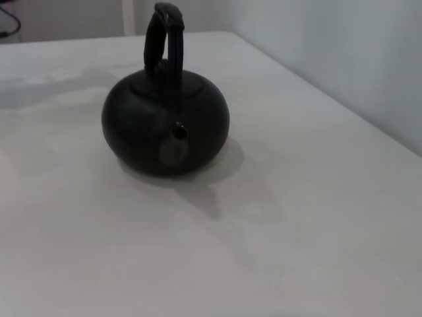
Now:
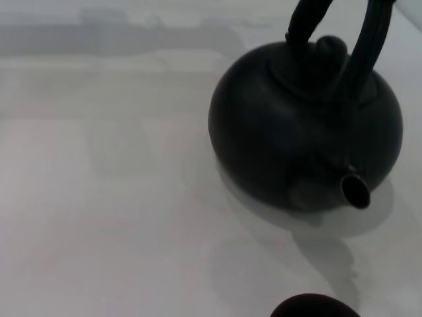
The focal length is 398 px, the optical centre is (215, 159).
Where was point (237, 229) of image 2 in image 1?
[136, 194]
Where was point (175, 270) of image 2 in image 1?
[95, 224]
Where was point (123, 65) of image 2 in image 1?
[40, 116]
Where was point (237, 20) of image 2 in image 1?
[126, 72]
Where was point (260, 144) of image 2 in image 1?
[134, 130]
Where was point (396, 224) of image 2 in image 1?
[246, 170]
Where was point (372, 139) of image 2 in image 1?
[201, 112]
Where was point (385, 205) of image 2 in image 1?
[238, 162]
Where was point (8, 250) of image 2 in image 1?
out of view
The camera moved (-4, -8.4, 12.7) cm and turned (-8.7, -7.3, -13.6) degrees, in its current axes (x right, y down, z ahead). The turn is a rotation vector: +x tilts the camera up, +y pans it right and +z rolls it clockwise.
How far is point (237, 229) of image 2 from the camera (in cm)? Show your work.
Match in image 1: (136, 194)
Lens distortion: small
With the camera's turn undone = (136, 194) rotated by (8.7, 7.3, 13.6) degrees = (188, 121)
Parallax in y = 121 − 229 = -108 px
Pixels from centre = 121 − 159 = -38 px
Depth = (focal length × move down − pixels from centre × move ahead) / parallax = (398 × (-8.4) − (-38) × 12.7) / (-108) = (-3343.2 − (-482.6)) / (-108) = -2860.6 / (-108) = 26.5 cm
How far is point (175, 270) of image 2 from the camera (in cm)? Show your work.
Match in image 1: (95, 224)
Lens distortion: small
With the camera's turn undone = (95, 224) rotated by (8.7, 7.3, 13.6) degrees = (145, 140)
Parallax in y = 140 − 270 = -130 px
Pixels from centre = 140 − 159 = -19 px
Depth = (focal length × move down − pixels from centre × move ahead) / parallax = (398 × (-8.4) − (-19) × 12.7) / (-130) = (-3343.2 − (-241.3)) / (-130) = -3101.9 / (-130) = 23.9 cm
